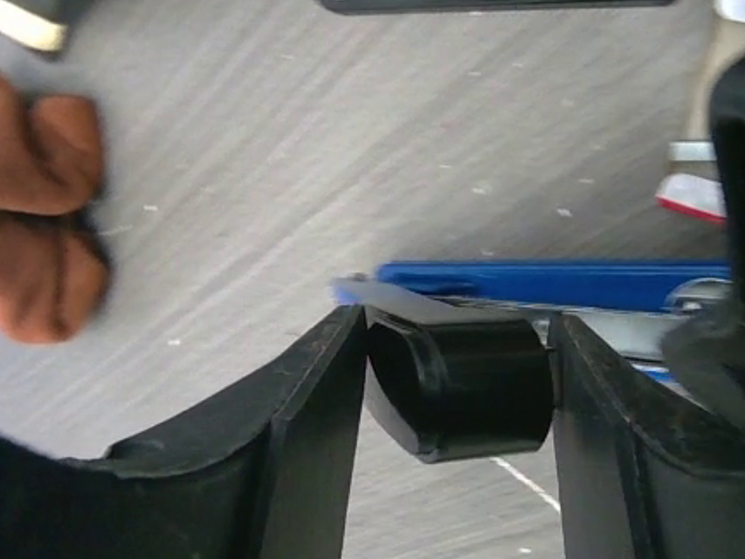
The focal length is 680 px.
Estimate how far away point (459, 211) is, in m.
0.254
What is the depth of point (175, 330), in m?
0.360
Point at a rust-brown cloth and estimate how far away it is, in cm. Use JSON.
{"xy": [4, 168], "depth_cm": 33.0}
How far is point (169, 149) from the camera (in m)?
0.348
